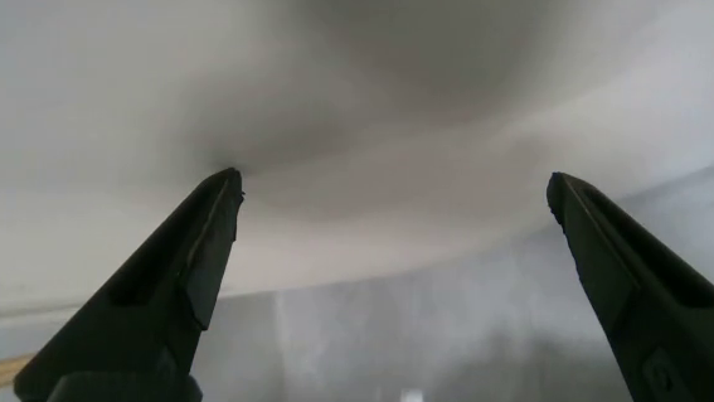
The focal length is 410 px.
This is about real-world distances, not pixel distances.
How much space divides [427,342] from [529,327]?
184mm

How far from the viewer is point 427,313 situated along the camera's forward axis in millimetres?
751

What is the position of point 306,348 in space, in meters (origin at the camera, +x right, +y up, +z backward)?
(-0.108, -0.317, -0.902)

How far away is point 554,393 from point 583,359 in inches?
2.74

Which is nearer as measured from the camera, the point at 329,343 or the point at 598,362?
the point at 598,362

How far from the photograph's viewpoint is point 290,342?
0.929m

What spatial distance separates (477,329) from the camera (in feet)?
2.271

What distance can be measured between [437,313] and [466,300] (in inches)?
2.39

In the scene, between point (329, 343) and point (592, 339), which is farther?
point (329, 343)

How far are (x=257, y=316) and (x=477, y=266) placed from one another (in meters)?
0.467

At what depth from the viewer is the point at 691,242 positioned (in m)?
0.532

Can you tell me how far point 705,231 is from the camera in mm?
525

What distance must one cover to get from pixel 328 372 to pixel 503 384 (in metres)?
0.364

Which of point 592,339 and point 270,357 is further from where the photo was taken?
point 270,357

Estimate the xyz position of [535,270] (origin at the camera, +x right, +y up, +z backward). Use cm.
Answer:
(28.2, -10.9, -64.6)

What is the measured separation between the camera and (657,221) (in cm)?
55.3

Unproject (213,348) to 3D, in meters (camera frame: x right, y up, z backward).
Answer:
(-0.267, -0.275, -0.785)

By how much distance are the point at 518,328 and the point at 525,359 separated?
0.048 m

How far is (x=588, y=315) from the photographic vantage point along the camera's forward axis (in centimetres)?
59.5

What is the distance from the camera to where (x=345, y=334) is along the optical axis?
0.850 metres

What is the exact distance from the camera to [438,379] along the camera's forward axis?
2.379 feet
